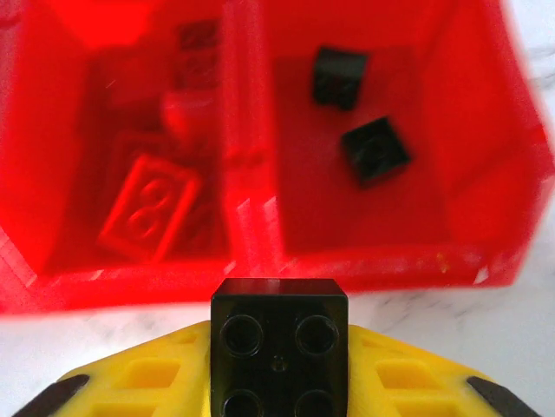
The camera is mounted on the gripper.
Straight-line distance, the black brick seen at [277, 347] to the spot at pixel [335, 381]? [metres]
0.014 m
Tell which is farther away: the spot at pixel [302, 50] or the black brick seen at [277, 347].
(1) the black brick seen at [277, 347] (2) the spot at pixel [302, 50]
2
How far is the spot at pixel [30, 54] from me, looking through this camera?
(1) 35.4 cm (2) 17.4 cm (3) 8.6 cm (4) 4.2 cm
2
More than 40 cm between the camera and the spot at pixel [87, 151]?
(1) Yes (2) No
2
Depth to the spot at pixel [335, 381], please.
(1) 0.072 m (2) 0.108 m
1
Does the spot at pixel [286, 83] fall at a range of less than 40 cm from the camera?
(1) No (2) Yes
2
